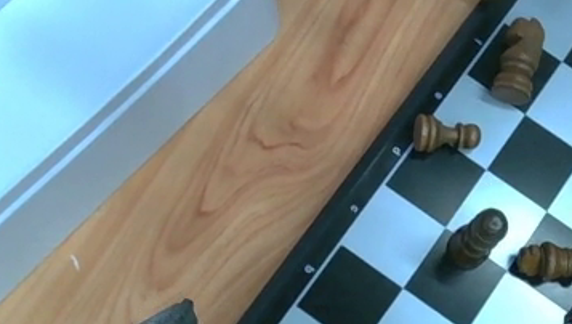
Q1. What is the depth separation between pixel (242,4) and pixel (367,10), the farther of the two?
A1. Around 4.9cm

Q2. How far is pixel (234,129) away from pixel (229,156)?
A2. Around 1.3cm

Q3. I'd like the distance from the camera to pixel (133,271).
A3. Around 30.7cm

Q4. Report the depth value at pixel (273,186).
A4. Around 31.4cm

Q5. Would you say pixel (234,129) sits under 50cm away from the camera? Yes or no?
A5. Yes

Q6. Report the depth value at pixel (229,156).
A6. Around 32.0cm

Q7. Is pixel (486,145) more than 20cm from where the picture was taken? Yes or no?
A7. Yes

